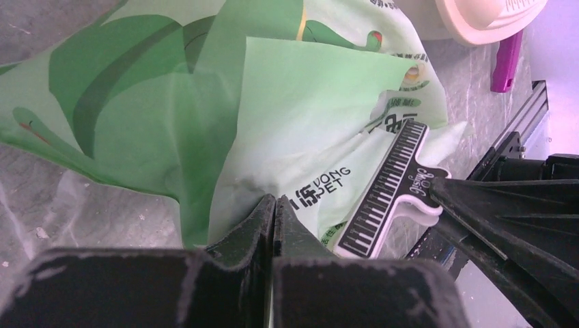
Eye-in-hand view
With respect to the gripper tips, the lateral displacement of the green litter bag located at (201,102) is 0.028 m left.
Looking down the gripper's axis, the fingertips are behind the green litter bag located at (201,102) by 0.011 m.
